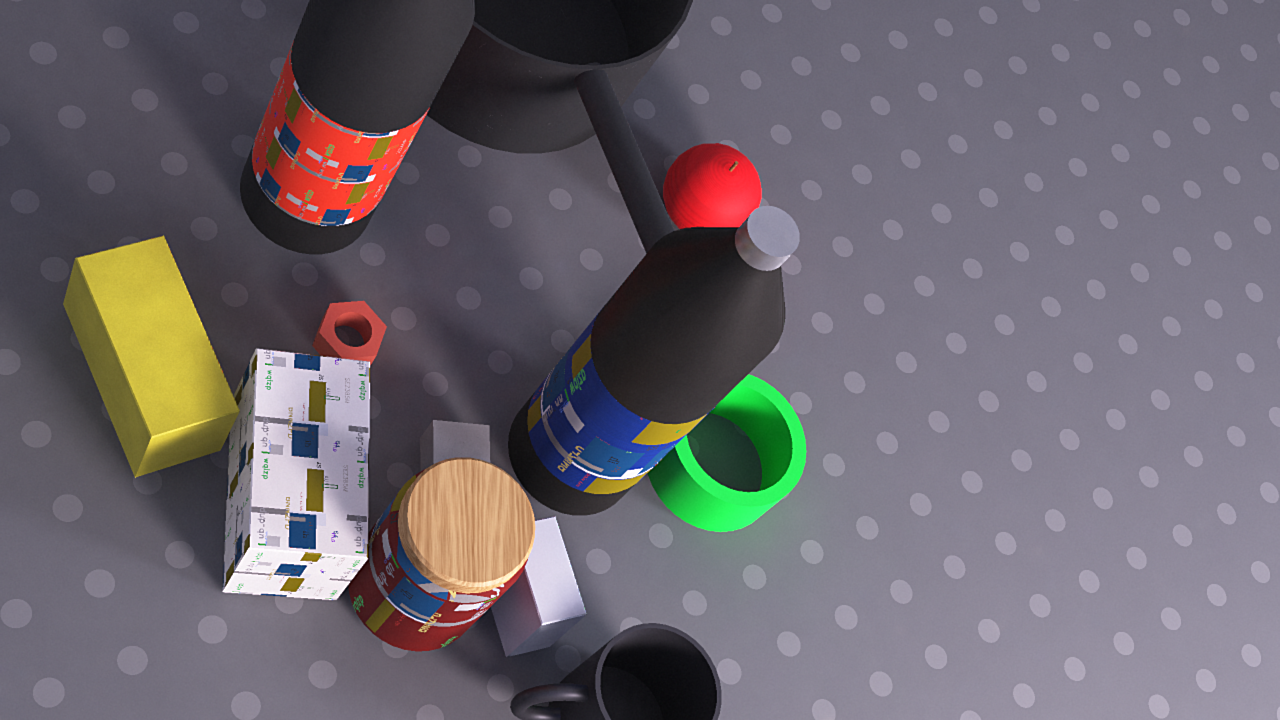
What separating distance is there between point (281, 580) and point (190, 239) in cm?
24.1

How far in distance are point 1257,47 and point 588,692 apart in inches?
36.48

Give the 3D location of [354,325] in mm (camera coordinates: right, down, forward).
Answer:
(-183, -22, 1230)

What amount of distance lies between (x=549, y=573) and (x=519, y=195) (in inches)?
12.03

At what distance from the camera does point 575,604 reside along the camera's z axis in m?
1.134

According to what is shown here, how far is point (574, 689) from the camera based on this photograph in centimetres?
110.3

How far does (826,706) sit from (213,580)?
1.318 ft

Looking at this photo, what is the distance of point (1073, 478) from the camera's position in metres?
1.400

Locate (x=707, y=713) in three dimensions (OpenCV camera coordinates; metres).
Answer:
(0.040, 0.208, 1.131)

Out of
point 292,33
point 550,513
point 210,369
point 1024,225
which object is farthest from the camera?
point 1024,225

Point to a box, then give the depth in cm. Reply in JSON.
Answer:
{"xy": [298, 476], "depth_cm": 109.2}

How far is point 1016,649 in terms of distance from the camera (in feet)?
4.329

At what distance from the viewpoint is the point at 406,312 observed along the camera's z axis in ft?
4.108

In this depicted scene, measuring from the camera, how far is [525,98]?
1271mm

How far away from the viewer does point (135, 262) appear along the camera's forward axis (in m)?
1.126

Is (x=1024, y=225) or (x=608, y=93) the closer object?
(x=608, y=93)

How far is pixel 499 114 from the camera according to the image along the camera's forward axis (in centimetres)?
129.2

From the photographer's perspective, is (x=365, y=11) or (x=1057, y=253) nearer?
(x=365, y=11)
